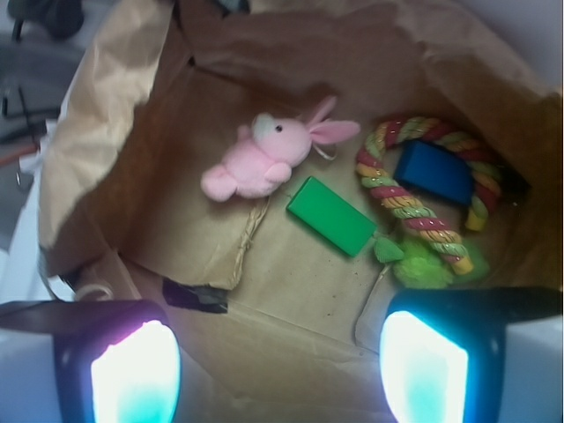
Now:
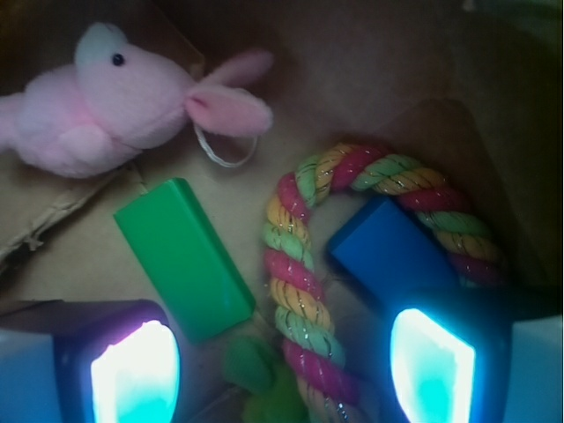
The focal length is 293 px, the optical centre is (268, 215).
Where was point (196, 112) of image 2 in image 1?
[317, 138]
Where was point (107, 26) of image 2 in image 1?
[265, 115]
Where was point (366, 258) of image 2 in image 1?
[419, 172]
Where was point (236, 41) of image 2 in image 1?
[305, 96]
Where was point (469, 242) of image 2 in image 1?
[464, 144]
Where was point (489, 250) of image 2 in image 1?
[473, 141]
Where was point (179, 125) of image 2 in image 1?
[310, 148]
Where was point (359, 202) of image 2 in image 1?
[401, 149]
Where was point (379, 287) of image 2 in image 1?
[432, 183]
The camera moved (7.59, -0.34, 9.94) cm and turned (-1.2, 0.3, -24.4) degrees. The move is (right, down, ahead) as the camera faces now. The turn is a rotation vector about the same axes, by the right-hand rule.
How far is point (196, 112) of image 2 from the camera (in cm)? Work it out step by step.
Match in image 1: (317, 138)
Lens distortion: small
With the camera's turn undone = (317, 138) rotated by (1.2, -0.3, 24.4) degrees = (345, 159)
Disparity in x = 345 - 196 = 149 px
Pixels from centre = 345 - 268 = 77 px
Depth = (focal length * move right - pixels from centre * move ahead) / disparity = (293 * 7.59 - 77 * 9.94) / 149 = (2223.87 - 765.38) / 149 = 1458.49 / 149 = 9.8 cm
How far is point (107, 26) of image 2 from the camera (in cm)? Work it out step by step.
Match in image 1: (265, 115)
Lens distortion: too large to triangulate
Estimated depth: about 8.7 cm
